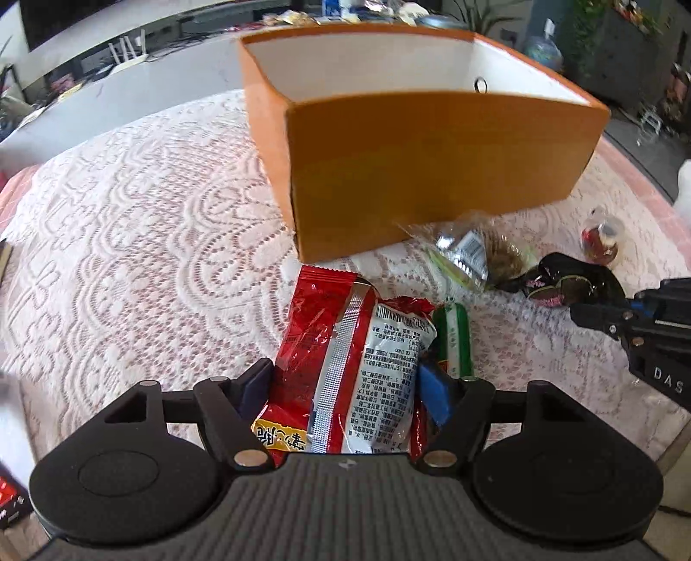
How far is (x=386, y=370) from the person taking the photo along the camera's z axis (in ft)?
0.43

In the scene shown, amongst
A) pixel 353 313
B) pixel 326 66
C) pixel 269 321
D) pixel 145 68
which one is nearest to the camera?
pixel 353 313

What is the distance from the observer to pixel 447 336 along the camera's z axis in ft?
0.54

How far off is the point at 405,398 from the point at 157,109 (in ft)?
5.62

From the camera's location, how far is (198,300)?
19.9 centimetres

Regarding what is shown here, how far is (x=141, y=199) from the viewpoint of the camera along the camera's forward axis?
25.8 cm

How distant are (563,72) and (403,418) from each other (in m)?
2.98

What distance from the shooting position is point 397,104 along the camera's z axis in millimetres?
134

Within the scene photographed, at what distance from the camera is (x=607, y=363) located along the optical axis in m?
0.18

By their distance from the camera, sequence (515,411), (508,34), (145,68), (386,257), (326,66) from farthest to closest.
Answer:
(508,34)
(145,68)
(326,66)
(386,257)
(515,411)

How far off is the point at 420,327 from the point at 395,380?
0.03 metres

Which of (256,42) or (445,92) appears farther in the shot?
(256,42)

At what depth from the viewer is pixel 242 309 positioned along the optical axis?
0.645 ft

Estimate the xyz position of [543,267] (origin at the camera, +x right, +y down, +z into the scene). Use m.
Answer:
(0.113, -0.012, 0.161)

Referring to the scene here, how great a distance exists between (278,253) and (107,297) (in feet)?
0.46

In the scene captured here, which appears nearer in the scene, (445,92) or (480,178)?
(445,92)

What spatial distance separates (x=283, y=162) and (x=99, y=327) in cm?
17.6

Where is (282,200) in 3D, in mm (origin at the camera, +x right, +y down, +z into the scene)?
(-44, -60, 211)

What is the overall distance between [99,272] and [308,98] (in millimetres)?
271

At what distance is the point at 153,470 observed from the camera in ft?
0.16

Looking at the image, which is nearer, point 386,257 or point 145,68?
point 386,257

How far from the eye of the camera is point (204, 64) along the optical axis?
1.13m

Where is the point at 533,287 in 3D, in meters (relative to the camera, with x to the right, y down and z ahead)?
(0.112, -0.001, 0.172)
